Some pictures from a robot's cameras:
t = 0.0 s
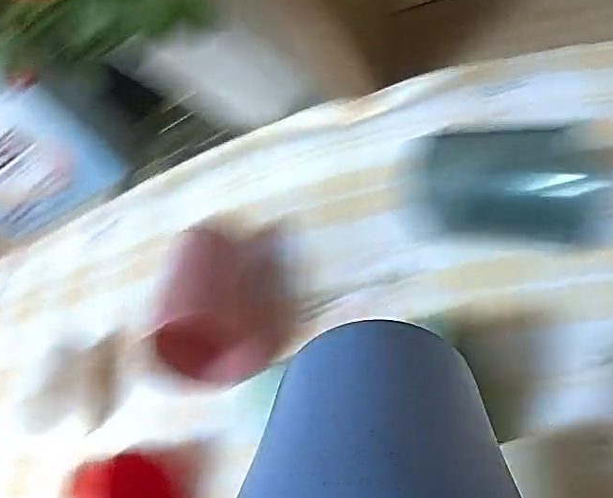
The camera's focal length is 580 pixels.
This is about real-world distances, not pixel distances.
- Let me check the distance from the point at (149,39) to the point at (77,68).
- 0.132 meters.
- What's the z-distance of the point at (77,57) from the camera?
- 0.442 meters.
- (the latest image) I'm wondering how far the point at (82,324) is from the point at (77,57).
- 0.248 meters.
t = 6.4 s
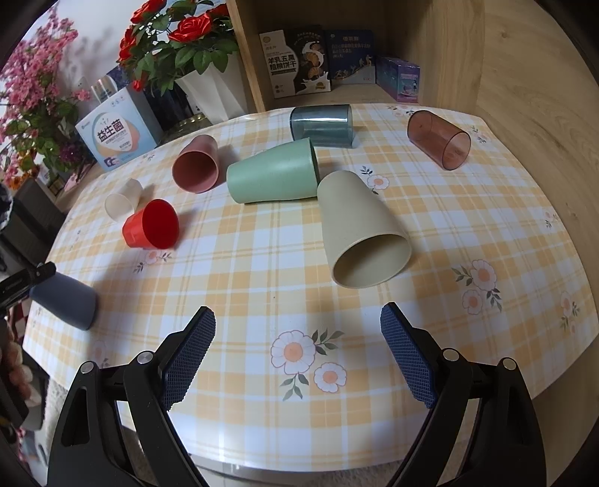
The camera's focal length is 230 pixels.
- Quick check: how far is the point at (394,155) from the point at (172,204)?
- 0.353 meters.
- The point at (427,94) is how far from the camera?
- 0.414 meters.
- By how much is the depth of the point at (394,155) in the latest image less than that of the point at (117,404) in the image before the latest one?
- 0.126 meters.
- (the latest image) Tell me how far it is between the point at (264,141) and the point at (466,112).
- 0.511 meters.
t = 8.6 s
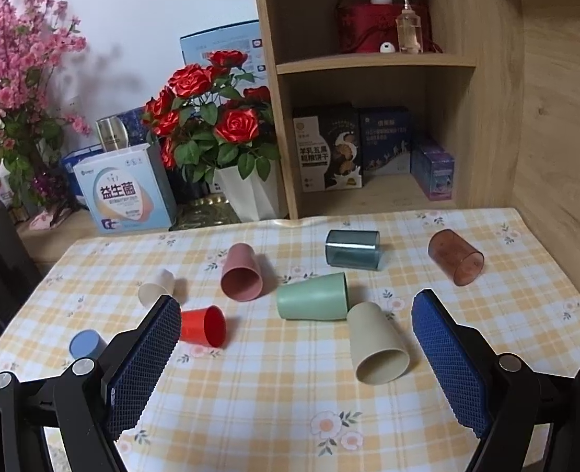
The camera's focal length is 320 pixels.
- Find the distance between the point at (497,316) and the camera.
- 0.424 meters.
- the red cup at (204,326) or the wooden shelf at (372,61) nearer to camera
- The red cup.
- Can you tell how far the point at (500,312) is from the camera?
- 0.428 meters.
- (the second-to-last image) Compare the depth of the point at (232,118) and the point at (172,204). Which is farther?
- The point at (232,118).
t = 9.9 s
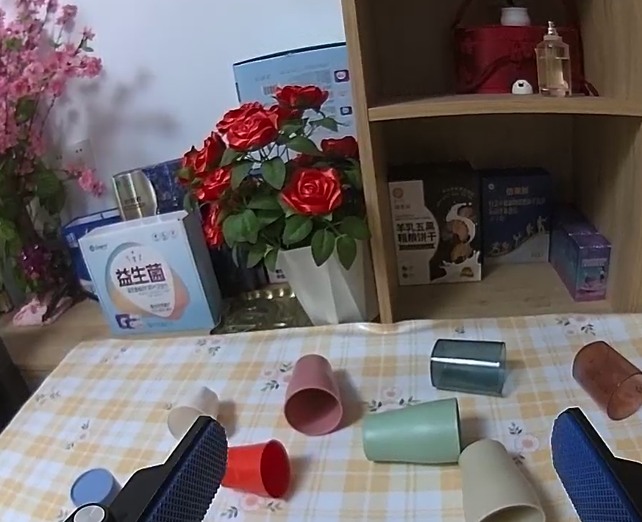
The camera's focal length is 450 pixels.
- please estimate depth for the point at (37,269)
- 1.114 meters.
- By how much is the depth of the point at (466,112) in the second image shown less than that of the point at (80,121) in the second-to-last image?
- 0.475 meters.
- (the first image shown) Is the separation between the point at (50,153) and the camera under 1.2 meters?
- Yes.
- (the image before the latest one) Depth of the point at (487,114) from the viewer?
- 0.554 meters.
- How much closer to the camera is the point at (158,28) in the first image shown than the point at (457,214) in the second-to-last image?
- 0.308 meters.
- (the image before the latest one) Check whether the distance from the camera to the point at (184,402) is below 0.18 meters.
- No.
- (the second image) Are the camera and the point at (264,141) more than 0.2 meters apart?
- Yes.
